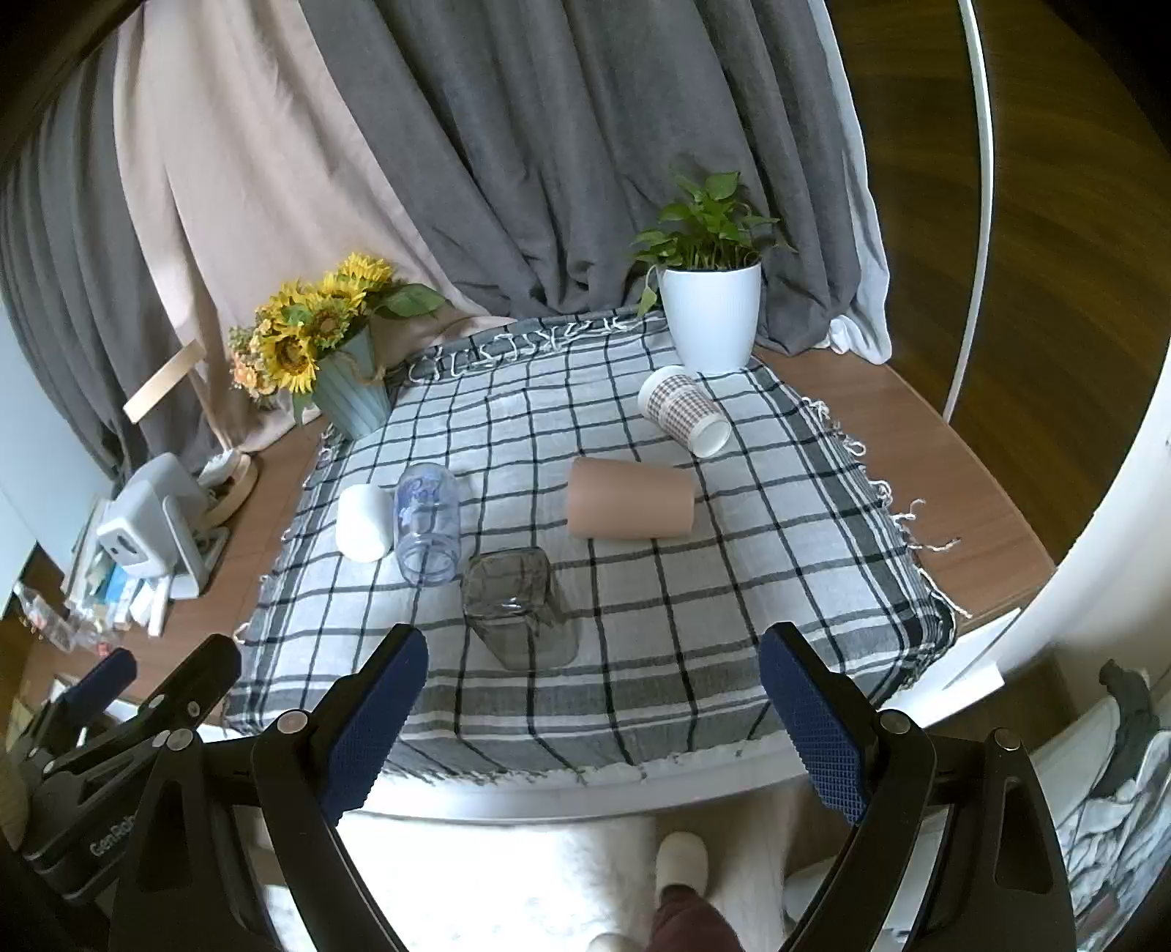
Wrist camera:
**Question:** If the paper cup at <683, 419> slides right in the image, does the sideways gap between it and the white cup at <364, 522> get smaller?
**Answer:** no

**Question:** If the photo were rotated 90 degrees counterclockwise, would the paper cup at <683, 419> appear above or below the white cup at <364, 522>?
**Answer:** above

